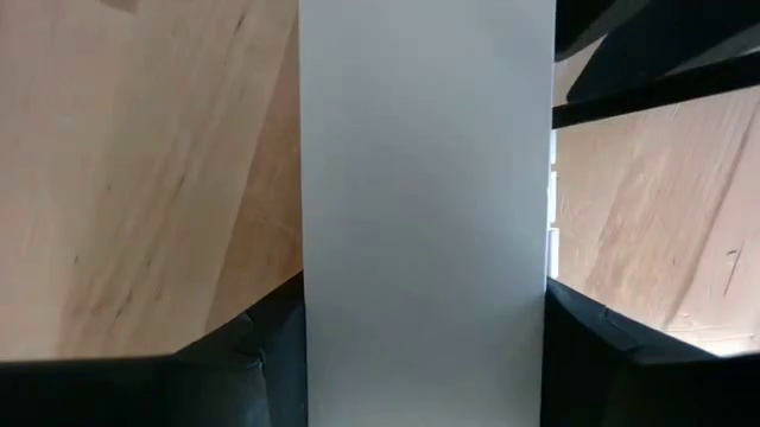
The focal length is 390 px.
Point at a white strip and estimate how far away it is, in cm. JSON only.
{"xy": [425, 70], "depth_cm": 7.5}
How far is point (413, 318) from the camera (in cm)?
7.9
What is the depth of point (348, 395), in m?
0.081
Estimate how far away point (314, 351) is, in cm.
8.0
